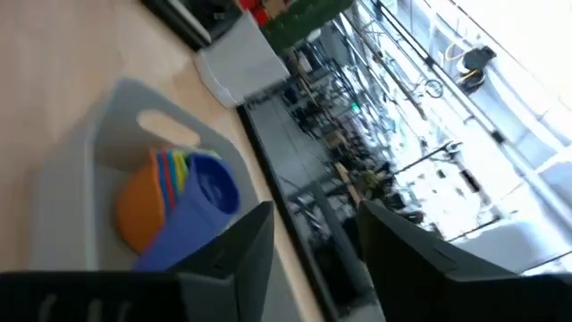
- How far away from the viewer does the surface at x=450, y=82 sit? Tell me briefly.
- About 367.1 cm.
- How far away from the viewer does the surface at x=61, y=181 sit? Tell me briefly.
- About 15.5 cm.
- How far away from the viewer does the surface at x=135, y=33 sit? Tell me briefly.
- About 39.3 cm.
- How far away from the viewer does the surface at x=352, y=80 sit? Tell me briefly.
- About 422.1 cm.
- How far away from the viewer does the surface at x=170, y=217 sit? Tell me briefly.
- About 16.3 cm.
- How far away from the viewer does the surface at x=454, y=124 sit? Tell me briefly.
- About 377.6 cm.
